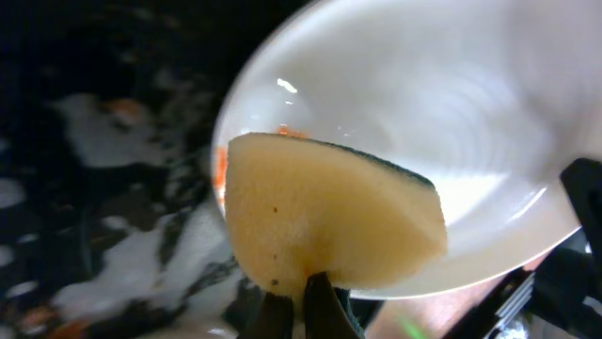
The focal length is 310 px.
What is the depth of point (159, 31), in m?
0.126
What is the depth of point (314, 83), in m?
0.131
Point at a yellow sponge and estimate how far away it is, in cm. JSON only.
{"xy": [328, 221], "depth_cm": 7.6}
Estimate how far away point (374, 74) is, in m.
0.128
